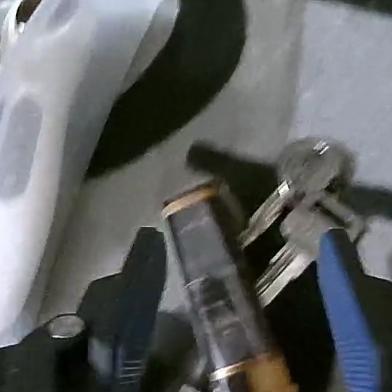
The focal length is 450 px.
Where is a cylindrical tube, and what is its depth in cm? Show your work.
Location: (226, 306)
Edge pixels: (188, 309), (254, 287)
Apparent size = sqrt((254 - 188)^2 + (309 - 287)^2) = 70 px
Actual size: about 2.2 cm
Depth = focal length * actual size / apparent size = 450 * 2.2 / 70 = 14.1 cm
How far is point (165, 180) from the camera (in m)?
0.17
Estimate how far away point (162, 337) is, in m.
0.13
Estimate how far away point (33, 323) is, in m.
0.14
